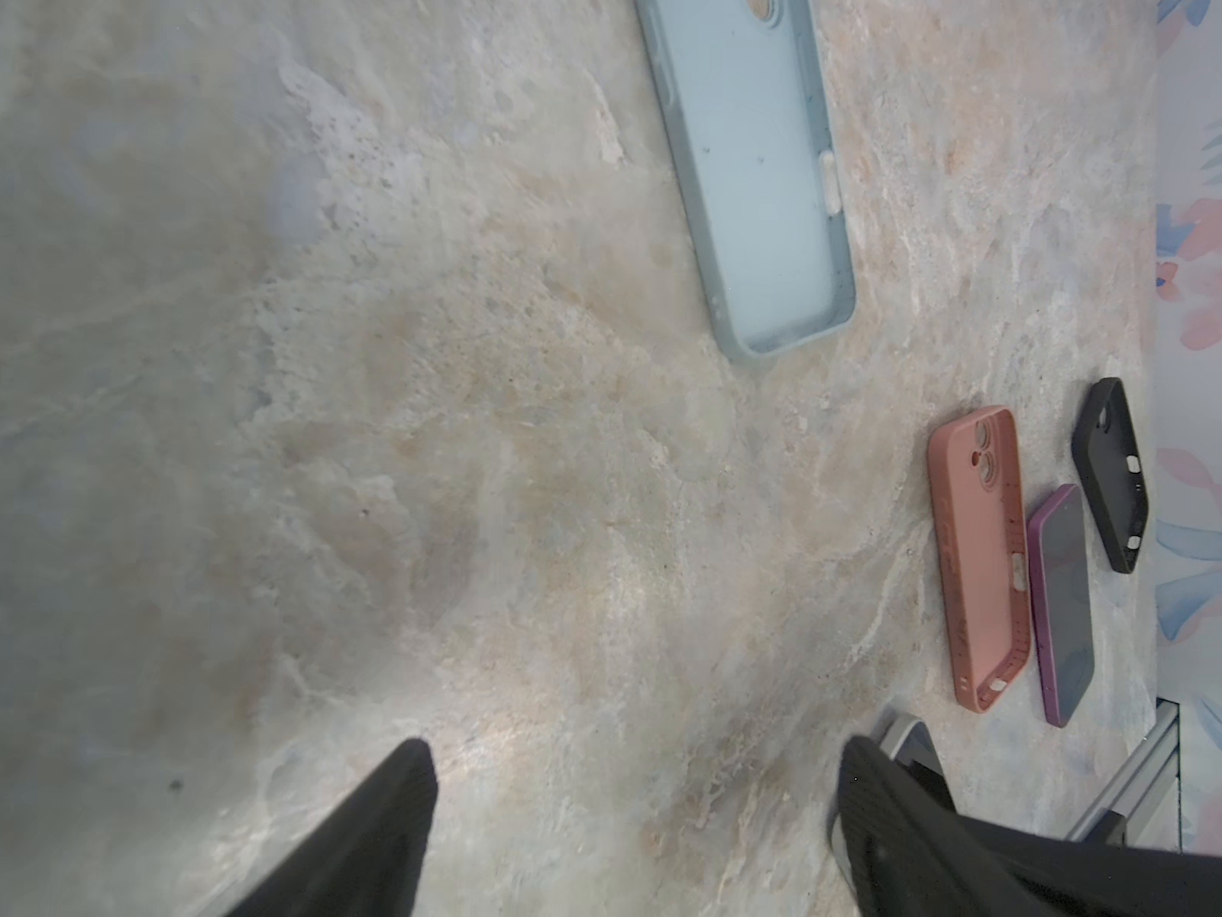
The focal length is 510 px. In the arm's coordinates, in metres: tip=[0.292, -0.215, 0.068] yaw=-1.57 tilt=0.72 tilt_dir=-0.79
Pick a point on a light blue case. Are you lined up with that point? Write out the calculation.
Light blue case: pixel (757, 174)
Where the gripper would land if lowered vertically: (519, 668)
Error right in the image ≈ 0.090 m
Error up in the image ≈ 0.156 m
Image right, in the arm's axes = (cos(yaw), sin(yaw)) = (cos(-1.57), sin(-1.57)) = (0.001, -1.000)
Image up, in the arm's axes = (-sin(yaw), cos(yaw)) = (1.000, 0.001)
Move = error right × image right + error up × image up = 0.090 × (0.001, -1.000) + 0.156 × (1.000, 0.001) = (0.156, -0.090) m
Target = tip + move = (0.292, -0.215) + (0.156, -0.090) = (0.448, -0.305) m
Distance to move = √(0.156² + (-0.090)²) = 0.180 m
Lined up (within 0.02 m)? 0.180 ≥ 0.02, so no
